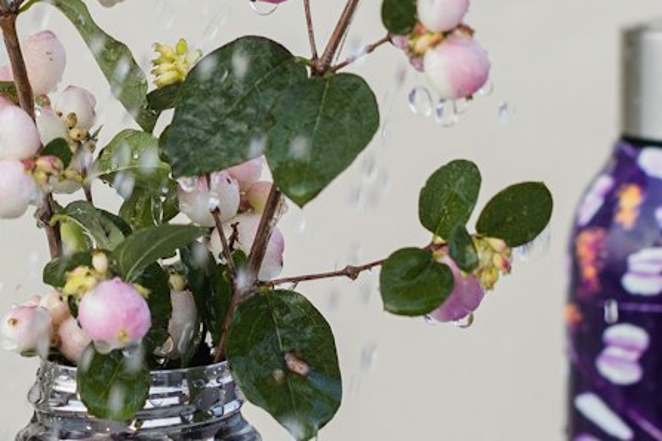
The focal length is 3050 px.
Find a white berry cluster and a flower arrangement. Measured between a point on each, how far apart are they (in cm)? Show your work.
White berry cluster: pixel (27, 129), depth ≈ 65.5 cm
Flower arrangement: pixel (234, 102), depth ≈ 64.6 cm
Difference in the image plane ≈ 4.6 cm
Depth difference = 65.5 − 64.6 = 0.9 cm
Total distance = √(difference in the image plane² + depth difference²) = √(4.6² + 0.9²) = 4.7 cm
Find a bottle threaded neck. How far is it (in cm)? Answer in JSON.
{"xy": [153, 426], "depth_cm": 65.7}
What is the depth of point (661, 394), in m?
0.571
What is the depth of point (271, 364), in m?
0.659
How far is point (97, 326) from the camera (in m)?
0.623
